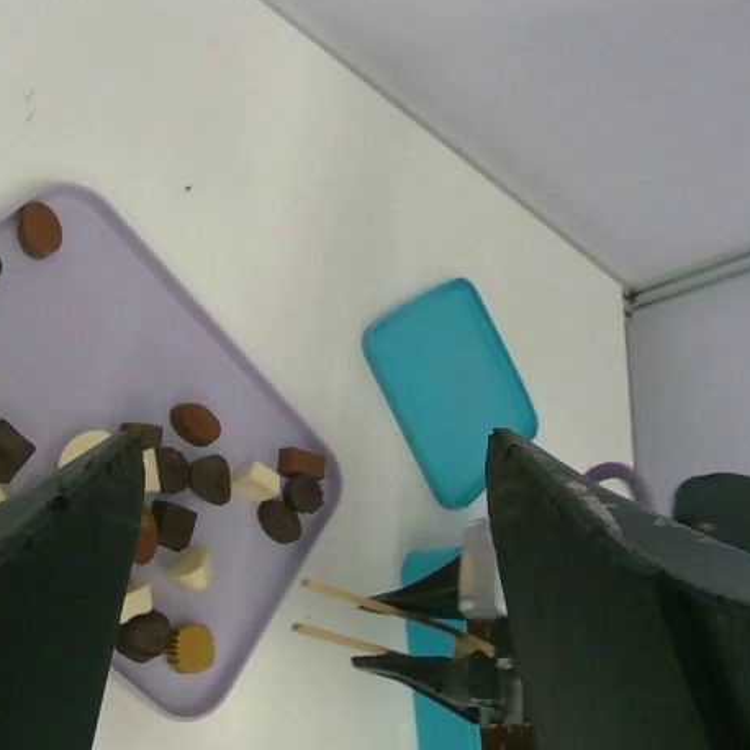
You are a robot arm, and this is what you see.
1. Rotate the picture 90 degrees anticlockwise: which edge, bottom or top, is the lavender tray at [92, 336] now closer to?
bottom
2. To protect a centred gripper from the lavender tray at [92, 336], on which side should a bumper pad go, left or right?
left
